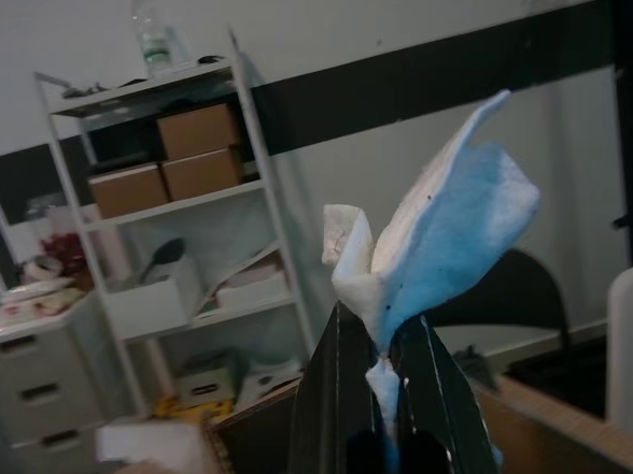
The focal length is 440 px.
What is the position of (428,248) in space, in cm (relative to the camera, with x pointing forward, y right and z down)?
(8.4, 2.2, 0.2)

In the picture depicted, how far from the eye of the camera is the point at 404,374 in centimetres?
7.1

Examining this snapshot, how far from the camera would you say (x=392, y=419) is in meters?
0.067

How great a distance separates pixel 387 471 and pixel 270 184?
3.970 ft

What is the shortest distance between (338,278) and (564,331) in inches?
37.51

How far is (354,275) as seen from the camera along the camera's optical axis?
0.086 meters

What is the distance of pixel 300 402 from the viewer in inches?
2.88

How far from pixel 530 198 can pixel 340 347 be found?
53mm

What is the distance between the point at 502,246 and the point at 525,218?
0.013 m

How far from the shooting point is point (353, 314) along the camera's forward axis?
8.6cm

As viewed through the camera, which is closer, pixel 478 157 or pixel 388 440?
pixel 388 440

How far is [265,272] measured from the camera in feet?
4.325

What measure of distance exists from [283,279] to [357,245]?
120.2 centimetres

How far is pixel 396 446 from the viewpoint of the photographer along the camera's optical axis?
66mm

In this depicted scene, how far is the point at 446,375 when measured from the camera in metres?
0.072

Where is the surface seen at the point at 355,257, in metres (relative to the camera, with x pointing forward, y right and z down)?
(0.090, 0.008, 0.004)

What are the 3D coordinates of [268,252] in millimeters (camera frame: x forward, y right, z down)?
(1346, -145, 45)

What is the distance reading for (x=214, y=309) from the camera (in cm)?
132.3

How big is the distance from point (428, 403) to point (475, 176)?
0.152 feet
